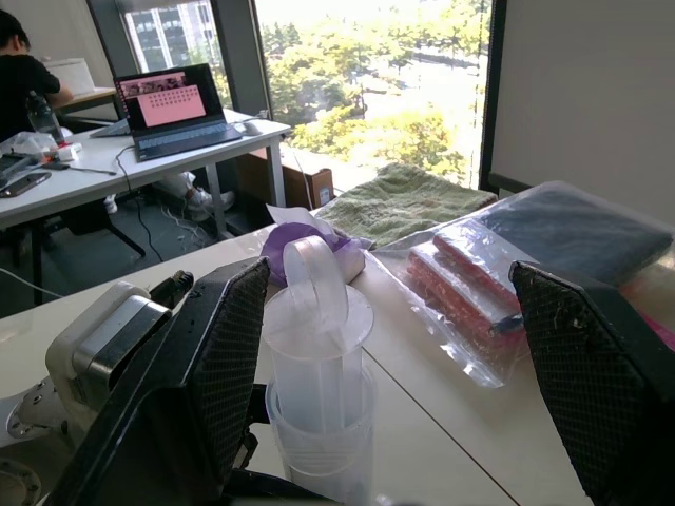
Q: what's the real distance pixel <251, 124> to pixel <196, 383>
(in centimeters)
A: Approx. 146.9 cm.
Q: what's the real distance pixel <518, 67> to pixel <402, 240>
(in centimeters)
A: Approx. 56.2 cm.
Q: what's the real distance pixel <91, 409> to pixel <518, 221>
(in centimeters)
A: Approx. 48.8 cm.
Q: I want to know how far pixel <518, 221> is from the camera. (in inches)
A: Approx. 20.3 in.
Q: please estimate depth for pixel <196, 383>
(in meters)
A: Approx. 0.061 m.
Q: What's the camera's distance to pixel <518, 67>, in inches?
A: Approx. 33.5 in.
